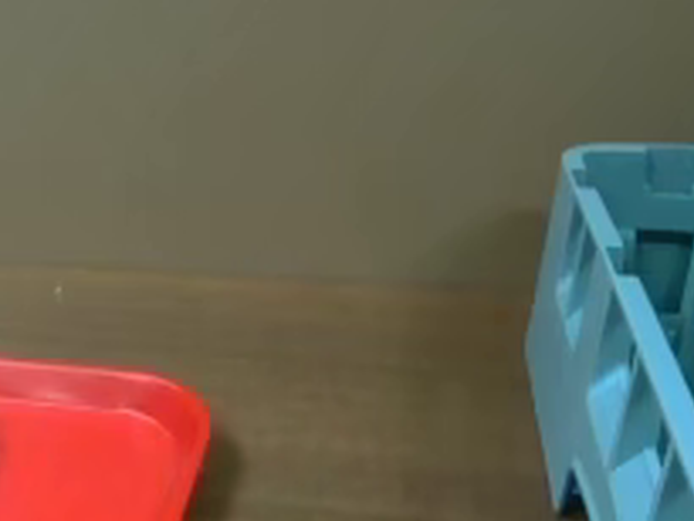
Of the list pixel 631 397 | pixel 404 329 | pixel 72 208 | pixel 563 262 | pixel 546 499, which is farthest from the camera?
pixel 72 208

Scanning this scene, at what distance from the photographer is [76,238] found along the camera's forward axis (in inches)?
24.64

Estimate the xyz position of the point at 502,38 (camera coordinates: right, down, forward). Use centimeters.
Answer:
(7.6, -11.2, 57.9)

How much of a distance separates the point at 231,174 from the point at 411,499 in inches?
9.46

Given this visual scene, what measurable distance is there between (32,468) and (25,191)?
0.746ft

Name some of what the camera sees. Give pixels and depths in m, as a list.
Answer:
- rack [661, 512]: 0.306 m

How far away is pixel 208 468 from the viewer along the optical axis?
17.60 inches

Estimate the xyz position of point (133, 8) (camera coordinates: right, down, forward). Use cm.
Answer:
(-11.3, -13.2, 57.5)

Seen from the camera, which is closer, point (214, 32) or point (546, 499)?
point (546, 499)

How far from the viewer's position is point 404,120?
59.7 centimetres

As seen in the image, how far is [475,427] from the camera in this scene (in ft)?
1.609

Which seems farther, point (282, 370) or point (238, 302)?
point (238, 302)

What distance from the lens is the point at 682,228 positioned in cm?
55.4

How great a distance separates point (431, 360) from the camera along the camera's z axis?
54.6 centimetres

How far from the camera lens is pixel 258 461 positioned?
1.492 feet

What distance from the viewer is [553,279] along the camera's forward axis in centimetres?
51.2

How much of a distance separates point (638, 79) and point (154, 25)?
0.819 ft

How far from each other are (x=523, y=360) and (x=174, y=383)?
0.579 feet
